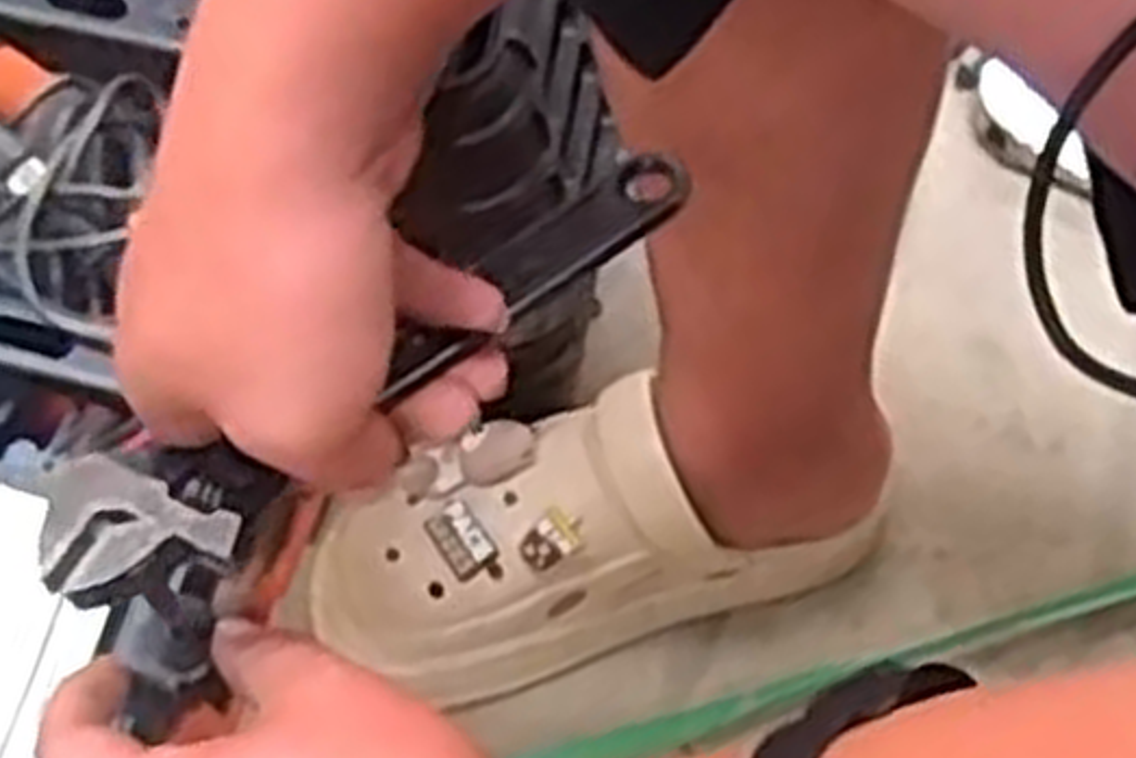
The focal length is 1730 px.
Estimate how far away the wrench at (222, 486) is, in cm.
45.3
